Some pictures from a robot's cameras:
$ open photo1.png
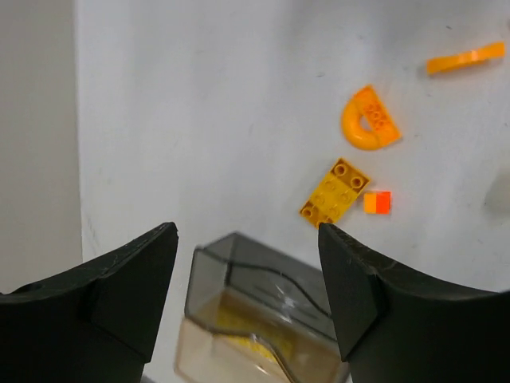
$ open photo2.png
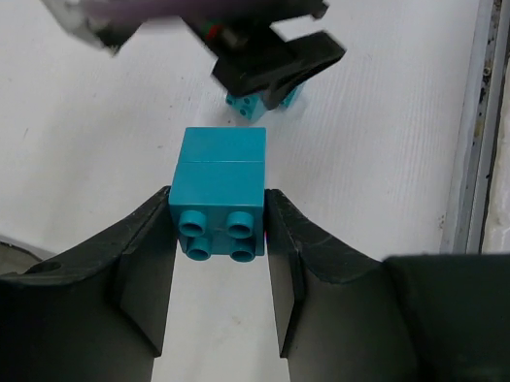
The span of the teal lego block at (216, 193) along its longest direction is 4.8 cm.
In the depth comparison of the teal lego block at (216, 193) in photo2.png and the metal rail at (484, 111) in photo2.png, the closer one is the teal lego block.
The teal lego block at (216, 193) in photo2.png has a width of 3.2 cm.
